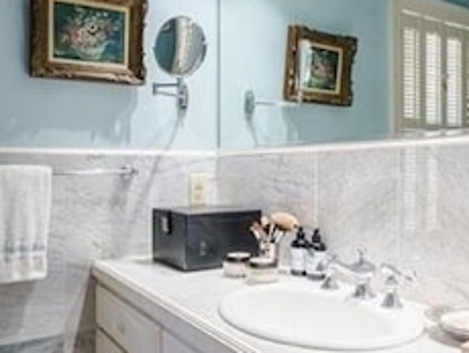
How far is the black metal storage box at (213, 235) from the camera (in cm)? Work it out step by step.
Endpoints: (151, 238), (258, 239)
Actual size ≈ 32.7 cm
Size in the image = sqrt((258 - 151)^2 + (239 - 238)^2) = 107 px
Focal length ≈ 500 px
Distance = focal length * actual size / size in the image = 500 * 32.7 / 107 = 152.8 cm
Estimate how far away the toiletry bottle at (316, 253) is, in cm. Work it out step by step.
Endpoints: (318, 228), (316, 279)
Actual size ≈ 14.0 cm
Size in the image = sqrt((318 - 316)^2 + (279 - 228)^2) = 51 px
Distance = focal length * actual size / size in the image = 500 * 14.0 / 51 = 137.3 cm
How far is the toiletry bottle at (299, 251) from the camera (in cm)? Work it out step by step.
Endpoints: (299, 227), (297, 275)
Actual size ≈ 13.5 cm
Size in the image = sqrt((299 - 297)^2 + (275 - 227)^2) = 48 px
Distance = focal length * actual size / size in the image = 500 * 13.5 / 48 = 140.6 cm
